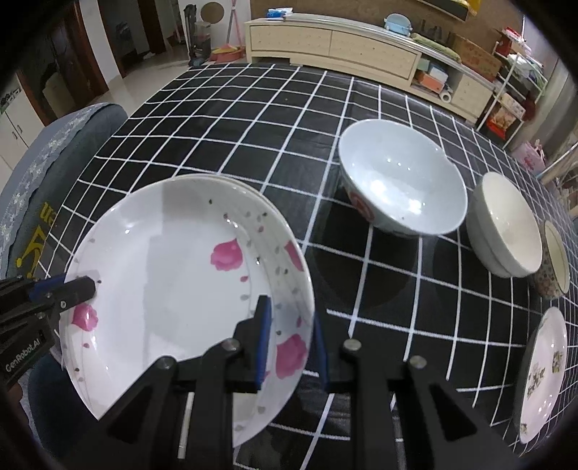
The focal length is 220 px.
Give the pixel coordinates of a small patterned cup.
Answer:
[555, 264]

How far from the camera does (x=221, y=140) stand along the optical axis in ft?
0.751

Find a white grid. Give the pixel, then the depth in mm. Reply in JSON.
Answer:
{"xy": [253, 118], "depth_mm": 247}

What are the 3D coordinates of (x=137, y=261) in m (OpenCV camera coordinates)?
(-0.124, 0.014, 0.148)

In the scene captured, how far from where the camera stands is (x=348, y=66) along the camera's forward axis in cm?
108.4

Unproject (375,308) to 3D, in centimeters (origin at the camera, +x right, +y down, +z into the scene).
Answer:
(6.5, 4.9, 15.8)

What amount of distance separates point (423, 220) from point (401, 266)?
45 mm

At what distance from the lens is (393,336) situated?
148 mm

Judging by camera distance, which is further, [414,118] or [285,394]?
[414,118]

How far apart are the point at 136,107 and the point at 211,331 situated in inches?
72.80

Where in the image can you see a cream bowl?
(506,228)

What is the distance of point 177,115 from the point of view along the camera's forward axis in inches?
10.13

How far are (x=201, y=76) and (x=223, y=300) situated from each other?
438 mm

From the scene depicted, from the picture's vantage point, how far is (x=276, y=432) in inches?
4.56

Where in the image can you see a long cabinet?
[332, 43]

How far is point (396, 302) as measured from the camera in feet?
0.523

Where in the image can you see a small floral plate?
(542,372)

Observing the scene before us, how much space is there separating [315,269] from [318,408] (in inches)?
4.24

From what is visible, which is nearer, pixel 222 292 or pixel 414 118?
pixel 222 292

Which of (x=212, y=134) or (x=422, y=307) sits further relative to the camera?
(x=212, y=134)

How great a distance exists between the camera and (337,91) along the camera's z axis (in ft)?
0.939

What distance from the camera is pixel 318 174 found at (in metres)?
0.208
